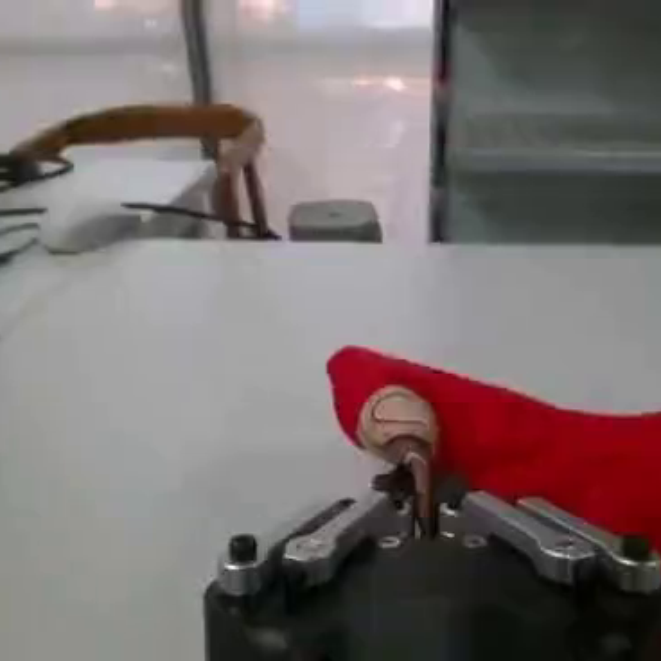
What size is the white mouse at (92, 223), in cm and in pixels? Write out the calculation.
Actual span ≈ 9.6 cm
Edge pixels: (40, 241), (132, 210)
Apparent span = √((132 - 40)² + (241 - 210)²) = 97 px
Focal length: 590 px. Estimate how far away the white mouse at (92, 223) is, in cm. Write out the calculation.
Distance from the camera = focal length × actual span / apparent span = 590 × 9.6 / 97 = 58.4 cm
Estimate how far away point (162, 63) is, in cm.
176.2
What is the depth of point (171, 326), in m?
0.458
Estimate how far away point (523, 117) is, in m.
1.488
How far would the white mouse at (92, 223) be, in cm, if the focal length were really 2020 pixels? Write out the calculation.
Distance from the camera = focal length × actual span / apparent span = 2020 × 9.6 / 97 = 199.9 cm
